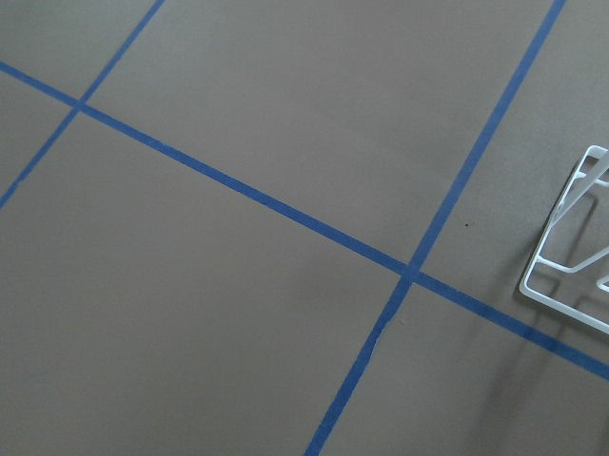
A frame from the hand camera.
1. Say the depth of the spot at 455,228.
~35.7 centimetres
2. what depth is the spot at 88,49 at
~50.8 centimetres
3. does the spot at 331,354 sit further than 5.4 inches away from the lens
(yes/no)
Yes
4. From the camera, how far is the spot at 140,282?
~39.2 centimetres
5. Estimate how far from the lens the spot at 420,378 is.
~32.3 centimetres
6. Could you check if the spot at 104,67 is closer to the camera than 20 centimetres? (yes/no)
No
